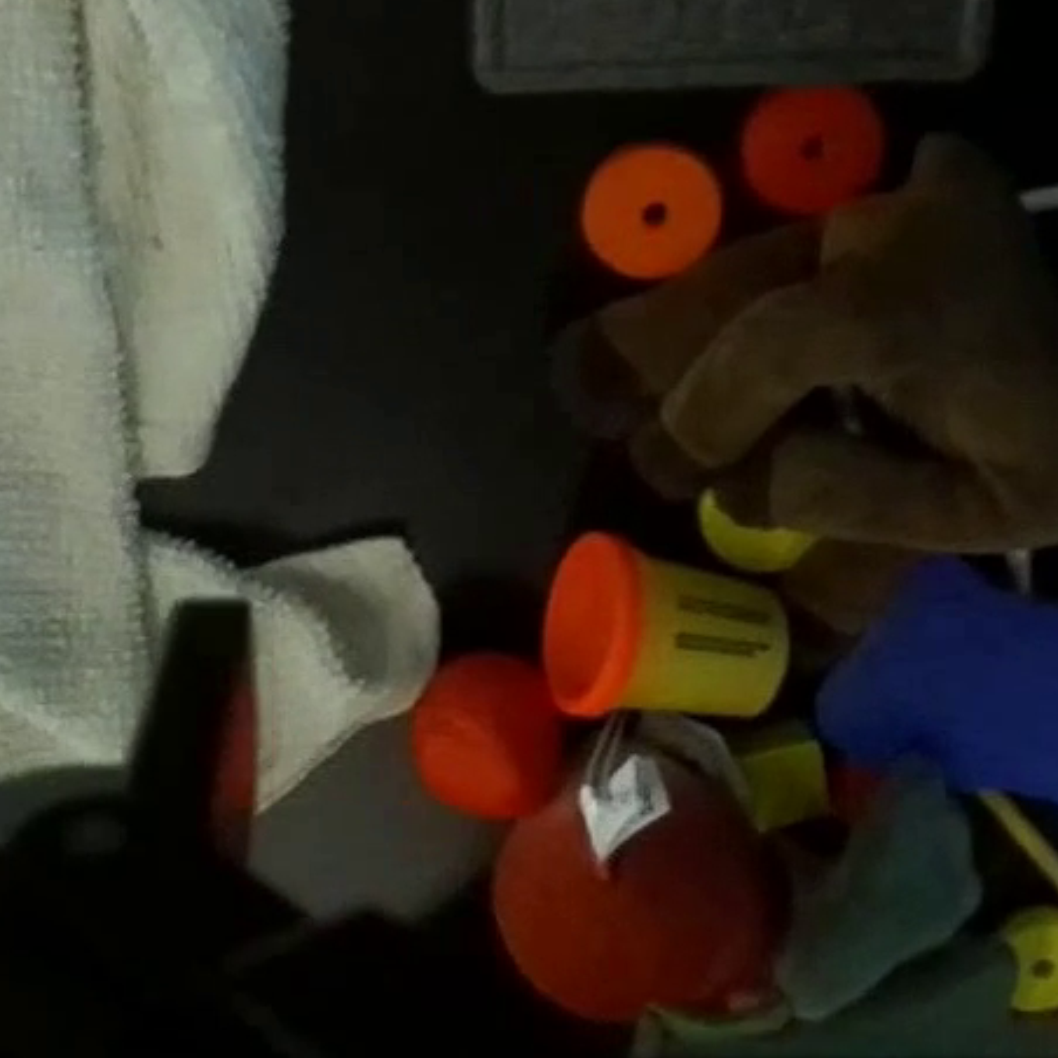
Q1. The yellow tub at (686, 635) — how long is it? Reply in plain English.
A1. 2.6 inches end to end.

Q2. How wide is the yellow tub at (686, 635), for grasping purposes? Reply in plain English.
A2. Looks like 1.6 inches.

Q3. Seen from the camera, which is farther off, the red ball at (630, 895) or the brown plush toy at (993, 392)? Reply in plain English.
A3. The farther one is the red ball.

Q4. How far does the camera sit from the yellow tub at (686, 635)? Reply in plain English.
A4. 17.8 inches.

